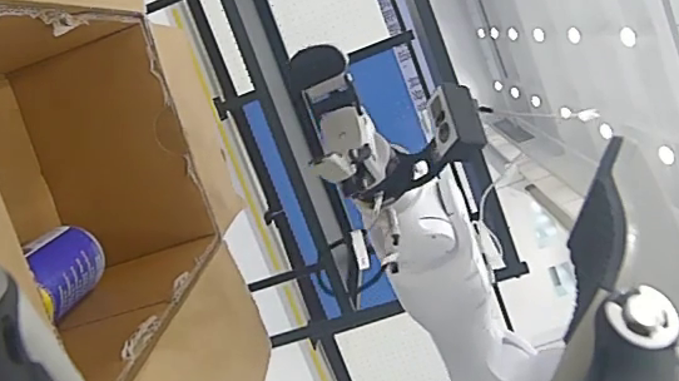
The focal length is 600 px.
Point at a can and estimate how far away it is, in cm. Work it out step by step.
Position in the image: (65, 261)
Edges: (53, 231), (83, 299)
Size in the image = sqrt((83 - 53)^2 + (299 - 231)^2) = 74 px
True size: about 6.1 cm
Depth = focal length * true size / size in the image = 600 * 6.1 / 74 = 49.5 cm
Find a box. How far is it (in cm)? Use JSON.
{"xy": [51, 149], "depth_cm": 59.3}
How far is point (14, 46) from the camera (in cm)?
48.1
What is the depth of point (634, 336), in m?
0.076
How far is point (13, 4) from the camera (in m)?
0.354
